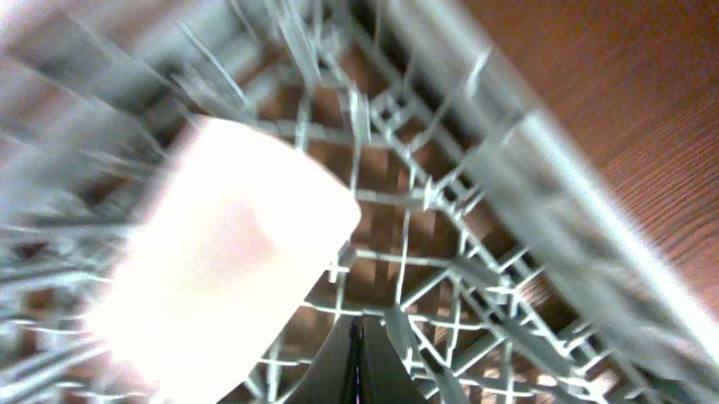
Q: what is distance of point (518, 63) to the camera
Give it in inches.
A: 10.0 inches
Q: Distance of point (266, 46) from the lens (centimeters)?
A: 25.4 centimeters
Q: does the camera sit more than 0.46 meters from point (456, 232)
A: No
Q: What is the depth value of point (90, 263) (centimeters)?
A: 24.6 centimeters
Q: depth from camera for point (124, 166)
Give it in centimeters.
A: 25.5 centimeters
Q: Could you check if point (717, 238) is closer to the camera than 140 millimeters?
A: No
